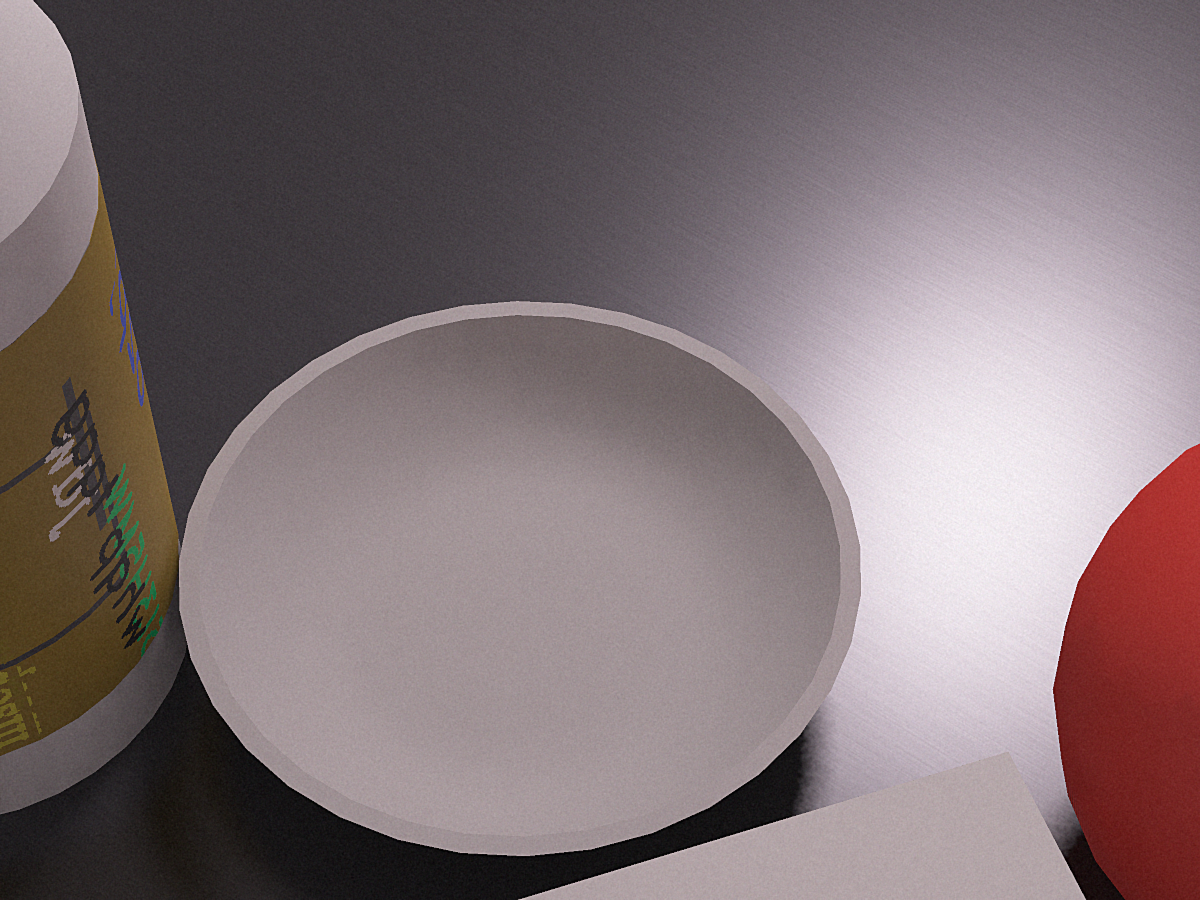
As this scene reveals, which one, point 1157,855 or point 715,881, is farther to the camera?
point 1157,855

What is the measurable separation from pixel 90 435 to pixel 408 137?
0.143m

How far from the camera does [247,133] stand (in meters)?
0.432

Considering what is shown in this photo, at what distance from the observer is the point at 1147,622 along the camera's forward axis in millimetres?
292

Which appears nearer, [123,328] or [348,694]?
[123,328]

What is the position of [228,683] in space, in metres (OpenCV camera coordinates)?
(-0.053, 0.033, 0.334)

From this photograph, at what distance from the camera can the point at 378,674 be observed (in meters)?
0.354

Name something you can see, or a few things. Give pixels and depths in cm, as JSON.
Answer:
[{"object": "bowl", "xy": [519, 578], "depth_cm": 36.5}]

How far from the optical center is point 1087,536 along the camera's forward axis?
1.235ft

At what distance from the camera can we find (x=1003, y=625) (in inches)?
14.39

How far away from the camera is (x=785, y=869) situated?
0.204 meters

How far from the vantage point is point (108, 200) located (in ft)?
1.382

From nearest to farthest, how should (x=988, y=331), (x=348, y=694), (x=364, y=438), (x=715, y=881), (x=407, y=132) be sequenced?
(x=715, y=881) < (x=348, y=694) < (x=364, y=438) < (x=988, y=331) < (x=407, y=132)

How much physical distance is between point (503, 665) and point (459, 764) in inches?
0.73

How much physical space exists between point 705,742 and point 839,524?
0.039 meters

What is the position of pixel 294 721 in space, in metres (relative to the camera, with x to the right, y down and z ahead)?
(-0.044, 0.039, 0.340)

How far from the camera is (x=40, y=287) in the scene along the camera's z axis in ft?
0.917

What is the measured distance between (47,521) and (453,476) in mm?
87
